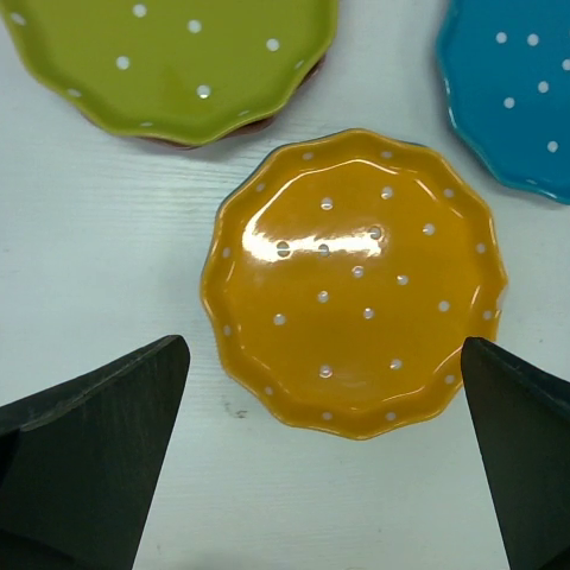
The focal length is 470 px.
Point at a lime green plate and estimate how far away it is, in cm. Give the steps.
Location: (184, 71)
Endpoints: (31, 73), (308, 73)
Apparent size = 308 - 31 = 277 px
Physical size ≈ 15.2 cm
Depth = focal length * physical size / apparent size = 470 * 15.2 / 277 = 25.8 cm
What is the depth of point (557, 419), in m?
0.09
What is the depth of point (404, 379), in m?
0.31
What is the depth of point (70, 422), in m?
0.09
